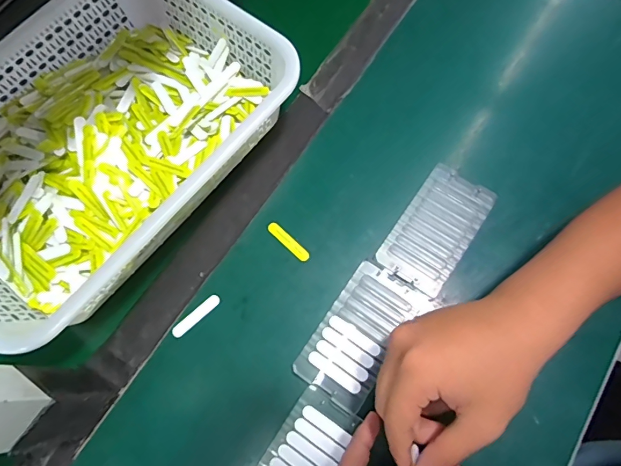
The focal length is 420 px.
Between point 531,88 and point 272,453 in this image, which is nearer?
point 272,453

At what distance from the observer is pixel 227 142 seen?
405 millimetres

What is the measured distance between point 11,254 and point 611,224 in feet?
1.693

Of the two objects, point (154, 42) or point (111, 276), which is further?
point (154, 42)

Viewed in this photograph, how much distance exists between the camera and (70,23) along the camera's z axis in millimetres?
448

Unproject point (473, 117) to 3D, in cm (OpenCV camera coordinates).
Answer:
(17.7, -12.5, 45.3)

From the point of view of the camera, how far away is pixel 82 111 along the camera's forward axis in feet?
1.359

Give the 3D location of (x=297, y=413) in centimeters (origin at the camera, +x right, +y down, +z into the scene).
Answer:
(-1.1, 15.3, 35.5)

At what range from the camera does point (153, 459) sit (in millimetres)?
356

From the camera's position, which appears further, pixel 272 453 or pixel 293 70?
pixel 293 70

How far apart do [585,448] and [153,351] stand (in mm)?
430

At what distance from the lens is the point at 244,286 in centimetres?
40.0

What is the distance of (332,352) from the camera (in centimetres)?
36.7

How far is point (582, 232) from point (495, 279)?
0.309 ft

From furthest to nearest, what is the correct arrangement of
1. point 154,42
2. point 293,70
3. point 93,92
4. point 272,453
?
1. point 154,42
2. point 93,92
3. point 293,70
4. point 272,453

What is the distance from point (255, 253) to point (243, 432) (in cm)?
15.9

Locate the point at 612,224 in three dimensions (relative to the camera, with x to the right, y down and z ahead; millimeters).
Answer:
(230, -6, 315)

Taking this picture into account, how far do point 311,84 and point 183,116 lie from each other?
0.144 m

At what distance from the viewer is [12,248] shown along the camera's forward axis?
0.397m

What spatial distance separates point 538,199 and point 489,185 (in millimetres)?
53

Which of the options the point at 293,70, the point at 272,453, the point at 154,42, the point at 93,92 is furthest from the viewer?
the point at 154,42

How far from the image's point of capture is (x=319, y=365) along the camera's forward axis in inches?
14.36

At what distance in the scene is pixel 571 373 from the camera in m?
0.358
